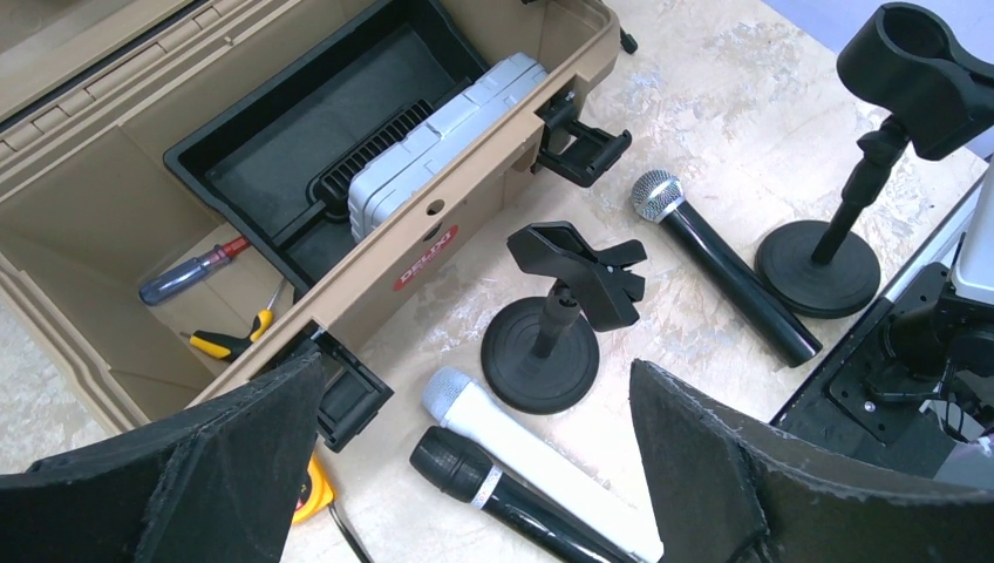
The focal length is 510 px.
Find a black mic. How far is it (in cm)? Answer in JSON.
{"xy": [660, 204], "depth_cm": 49.2}
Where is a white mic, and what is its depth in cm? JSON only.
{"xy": [457, 401], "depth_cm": 41.3}
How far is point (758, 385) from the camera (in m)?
0.474
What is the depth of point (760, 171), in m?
0.557
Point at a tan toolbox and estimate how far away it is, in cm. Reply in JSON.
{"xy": [108, 96], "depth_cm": 34.9}
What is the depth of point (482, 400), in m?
0.419
